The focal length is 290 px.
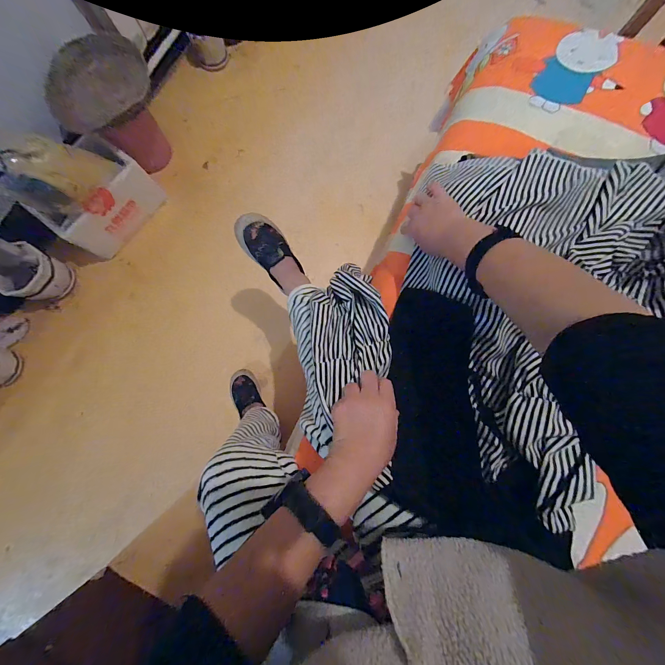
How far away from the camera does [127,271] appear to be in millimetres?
1106

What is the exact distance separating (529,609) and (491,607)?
0.072 feet

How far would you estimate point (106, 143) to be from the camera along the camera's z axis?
3.048 ft

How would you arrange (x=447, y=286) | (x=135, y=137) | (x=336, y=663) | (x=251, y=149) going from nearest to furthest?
(x=336, y=663) < (x=447, y=286) < (x=135, y=137) < (x=251, y=149)

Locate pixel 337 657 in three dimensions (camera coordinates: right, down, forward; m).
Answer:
(0.004, 0.225, 0.198)

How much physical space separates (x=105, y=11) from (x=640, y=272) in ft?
5.046

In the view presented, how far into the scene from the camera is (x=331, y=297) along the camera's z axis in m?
0.556

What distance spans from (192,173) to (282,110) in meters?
0.448

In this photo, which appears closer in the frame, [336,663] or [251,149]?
[336,663]

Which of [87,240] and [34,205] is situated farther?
[87,240]

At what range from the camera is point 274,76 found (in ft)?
3.791

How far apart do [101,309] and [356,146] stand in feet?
3.832

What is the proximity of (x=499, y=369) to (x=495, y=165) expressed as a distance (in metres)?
0.329

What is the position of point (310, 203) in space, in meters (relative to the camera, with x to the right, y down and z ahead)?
(-0.084, -0.489, 1.086)

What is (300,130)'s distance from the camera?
45.39 inches

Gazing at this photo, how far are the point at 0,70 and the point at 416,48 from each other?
1361 millimetres

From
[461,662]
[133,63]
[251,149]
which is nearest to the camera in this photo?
[461,662]

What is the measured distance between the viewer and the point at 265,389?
0.971 meters

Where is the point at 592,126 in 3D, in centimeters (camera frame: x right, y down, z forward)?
(45.0, -35.7, 49.5)

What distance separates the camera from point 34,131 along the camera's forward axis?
0.847 metres

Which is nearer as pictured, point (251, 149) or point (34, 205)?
point (34, 205)

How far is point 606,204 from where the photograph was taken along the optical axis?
0.422 meters

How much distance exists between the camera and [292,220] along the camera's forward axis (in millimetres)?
1072
